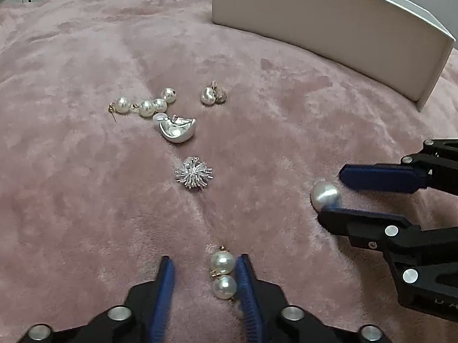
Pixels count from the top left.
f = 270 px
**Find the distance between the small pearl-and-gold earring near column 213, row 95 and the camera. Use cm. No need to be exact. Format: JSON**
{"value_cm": 18}

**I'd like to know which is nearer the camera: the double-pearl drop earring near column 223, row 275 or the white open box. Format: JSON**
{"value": "double-pearl drop earring"}

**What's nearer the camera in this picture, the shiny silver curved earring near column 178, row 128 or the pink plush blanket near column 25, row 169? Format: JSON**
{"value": "pink plush blanket"}

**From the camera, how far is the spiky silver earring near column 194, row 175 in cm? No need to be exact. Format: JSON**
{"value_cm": 15}

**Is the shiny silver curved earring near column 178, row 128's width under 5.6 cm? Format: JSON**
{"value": true}

